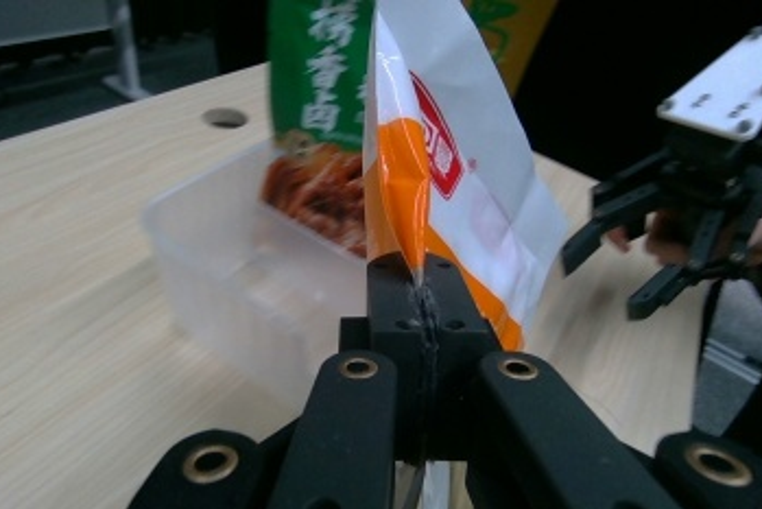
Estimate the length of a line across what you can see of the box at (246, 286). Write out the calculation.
True size ≈ 10.2 cm
Endpoints: (189, 333), (314, 233)
Size in the image = √((314 - 189)² + (333 - 233)²) = 160 px
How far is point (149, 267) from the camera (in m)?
0.351
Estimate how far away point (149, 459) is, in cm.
25.4
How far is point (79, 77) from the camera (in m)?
1.892
